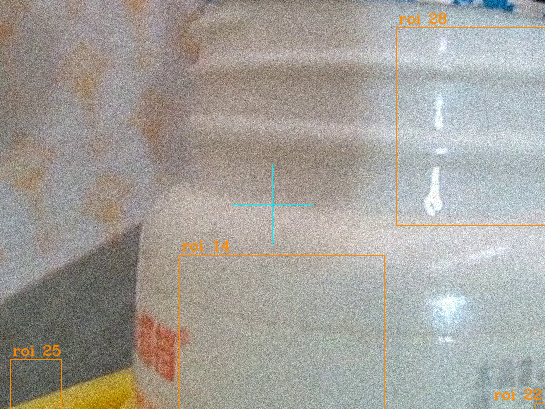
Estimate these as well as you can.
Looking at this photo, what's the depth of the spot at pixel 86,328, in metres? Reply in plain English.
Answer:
From where the picture was taken, the spot at pixel 86,328 is about 0.576 m away.
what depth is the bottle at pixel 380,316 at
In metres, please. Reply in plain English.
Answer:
As far as I can tell, the bottle at pixel 380,316 is 0.054 m from the camera.
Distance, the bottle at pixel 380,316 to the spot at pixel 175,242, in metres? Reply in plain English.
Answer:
The distance from the bottle at pixel 380,316 to the spot at pixel 175,242 is 0.019 m.
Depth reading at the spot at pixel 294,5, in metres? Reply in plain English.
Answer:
From where the picture was taken, the spot at pixel 294,5 is about 0.059 m away.
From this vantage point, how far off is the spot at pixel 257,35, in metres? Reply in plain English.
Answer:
The spot at pixel 257,35 lies at roughly 0.061 m from the camera.
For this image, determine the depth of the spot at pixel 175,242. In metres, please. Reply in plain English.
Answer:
Measured from the camera, the spot at pixel 175,242 is 0.063 m away.
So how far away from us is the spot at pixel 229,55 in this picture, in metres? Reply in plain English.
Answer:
The estimated depth of the spot at pixel 229,55 from the camera is 0.063 m.
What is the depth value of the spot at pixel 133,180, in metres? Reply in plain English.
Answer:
As far as I can tell, the spot at pixel 133,180 is 0.728 m from the camera.
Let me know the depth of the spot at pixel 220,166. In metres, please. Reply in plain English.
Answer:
The depth of the spot at pixel 220,166 is 0.064 m.
